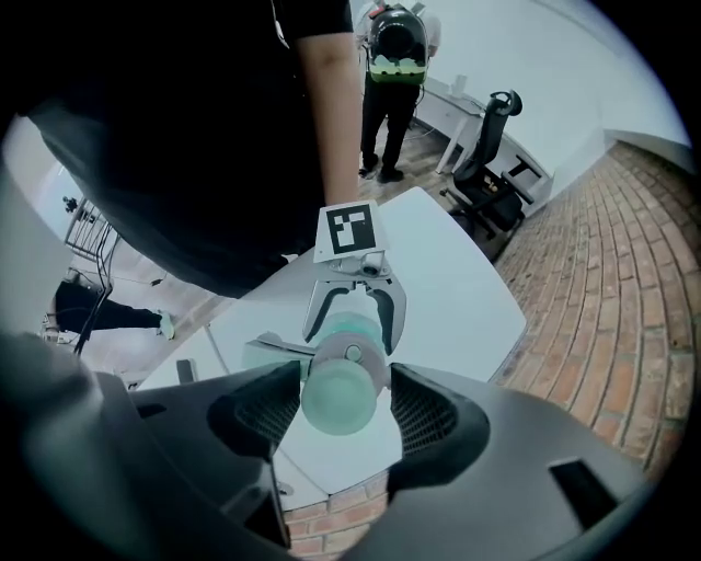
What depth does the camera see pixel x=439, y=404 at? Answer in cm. Pixel x=439, y=404 sits about 5.0 cm away.
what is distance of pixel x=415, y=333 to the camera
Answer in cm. Approximately 37.6 cm.
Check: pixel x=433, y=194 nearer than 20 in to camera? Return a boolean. false
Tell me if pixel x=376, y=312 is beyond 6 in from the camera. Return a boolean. true
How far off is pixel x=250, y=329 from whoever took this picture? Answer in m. Approximately 0.378 m.
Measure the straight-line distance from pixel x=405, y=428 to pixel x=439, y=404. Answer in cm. Just about 3.8 cm.
